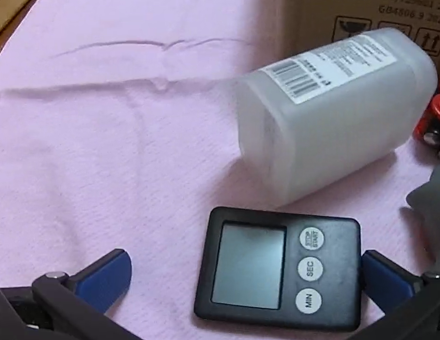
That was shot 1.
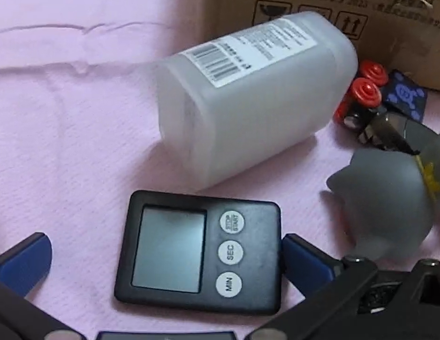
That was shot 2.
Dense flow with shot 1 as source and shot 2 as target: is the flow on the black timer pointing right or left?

left

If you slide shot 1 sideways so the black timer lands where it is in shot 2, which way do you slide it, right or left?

left

